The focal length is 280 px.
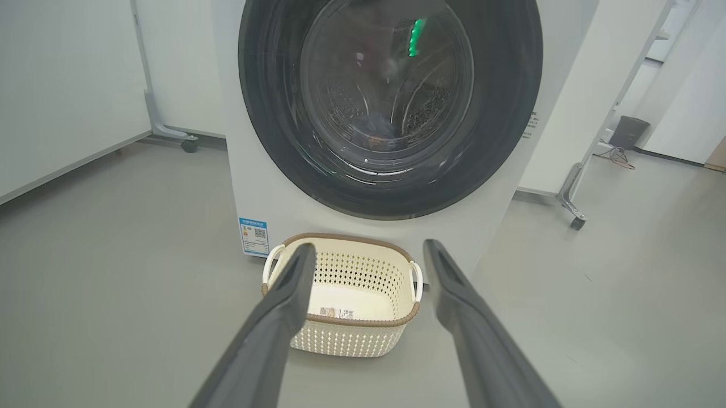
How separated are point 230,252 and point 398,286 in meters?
0.435

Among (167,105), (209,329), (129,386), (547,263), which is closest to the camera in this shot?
(129,386)

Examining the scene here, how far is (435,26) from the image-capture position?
409mm

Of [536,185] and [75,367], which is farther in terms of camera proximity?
[536,185]

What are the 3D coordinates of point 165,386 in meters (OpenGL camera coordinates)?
(-0.321, -0.303, -0.434)

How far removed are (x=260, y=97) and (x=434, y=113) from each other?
0.302 m

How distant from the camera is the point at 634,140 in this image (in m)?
2.355

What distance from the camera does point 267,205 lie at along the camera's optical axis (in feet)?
1.961

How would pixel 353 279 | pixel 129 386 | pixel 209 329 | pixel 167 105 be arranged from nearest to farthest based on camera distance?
1. pixel 129 386
2. pixel 209 329
3. pixel 353 279
4. pixel 167 105

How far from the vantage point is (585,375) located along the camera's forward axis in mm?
556

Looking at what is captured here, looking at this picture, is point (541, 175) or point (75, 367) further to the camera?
point (541, 175)

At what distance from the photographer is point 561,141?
106.7 centimetres

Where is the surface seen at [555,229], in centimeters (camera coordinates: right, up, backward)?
(74.1, -11.3, -106.0)

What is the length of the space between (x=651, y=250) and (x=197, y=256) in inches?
61.71

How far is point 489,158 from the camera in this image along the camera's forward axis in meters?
0.461

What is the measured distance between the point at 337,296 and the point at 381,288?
0.330 ft

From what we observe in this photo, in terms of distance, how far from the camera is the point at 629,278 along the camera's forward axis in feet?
2.830

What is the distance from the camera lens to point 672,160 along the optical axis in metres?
2.346

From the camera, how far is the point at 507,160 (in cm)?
49.4

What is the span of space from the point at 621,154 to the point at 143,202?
2.922 metres

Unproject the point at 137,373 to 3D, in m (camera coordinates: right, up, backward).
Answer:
(-0.376, -0.288, -0.443)

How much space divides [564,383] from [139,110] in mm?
1545
